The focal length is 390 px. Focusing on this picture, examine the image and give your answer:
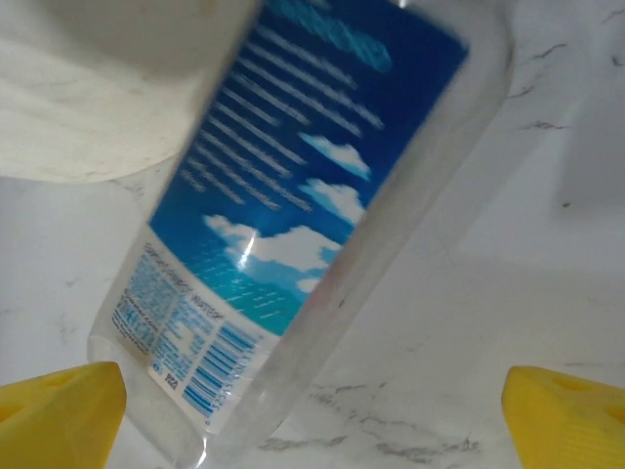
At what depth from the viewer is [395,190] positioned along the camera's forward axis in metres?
0.071

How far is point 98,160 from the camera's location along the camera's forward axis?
0.129 meters

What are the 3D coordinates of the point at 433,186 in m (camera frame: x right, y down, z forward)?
(0.037, -0.016, 0.117)

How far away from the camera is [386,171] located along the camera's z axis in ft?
0.225

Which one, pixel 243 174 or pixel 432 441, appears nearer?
pixel 243 174

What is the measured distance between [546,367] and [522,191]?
5.0 cm

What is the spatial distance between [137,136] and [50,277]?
85mm

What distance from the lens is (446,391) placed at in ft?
0.373

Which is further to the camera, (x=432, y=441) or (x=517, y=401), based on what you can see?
(x=432, y=441)

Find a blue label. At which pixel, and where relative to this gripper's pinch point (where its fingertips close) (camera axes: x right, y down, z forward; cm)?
[294, 205], offset (-0.4, -4.2, -2.1)

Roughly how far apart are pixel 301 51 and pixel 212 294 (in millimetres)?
50

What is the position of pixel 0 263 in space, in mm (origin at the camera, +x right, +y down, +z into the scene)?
(-140, 12, 171)

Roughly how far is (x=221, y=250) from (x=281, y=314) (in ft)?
0.057

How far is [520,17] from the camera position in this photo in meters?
0.112

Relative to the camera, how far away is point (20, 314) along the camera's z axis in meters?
0.167

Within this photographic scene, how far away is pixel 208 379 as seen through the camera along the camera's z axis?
0.079m

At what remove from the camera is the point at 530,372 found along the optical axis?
0.085 m

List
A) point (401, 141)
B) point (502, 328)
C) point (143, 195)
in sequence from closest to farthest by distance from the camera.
point (401, 141), point (502, 328), point (143, 195)
